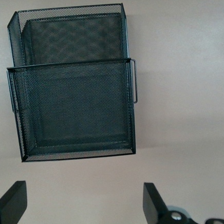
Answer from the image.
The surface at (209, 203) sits 625mm from the camera.
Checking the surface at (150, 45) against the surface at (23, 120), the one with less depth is the surface at (23, 120).
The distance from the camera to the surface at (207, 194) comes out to 620mm.
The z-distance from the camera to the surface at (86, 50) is 531mm.
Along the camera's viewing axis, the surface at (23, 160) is 416mm out.
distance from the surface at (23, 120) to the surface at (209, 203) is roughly 596mm
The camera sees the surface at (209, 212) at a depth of 629mm.
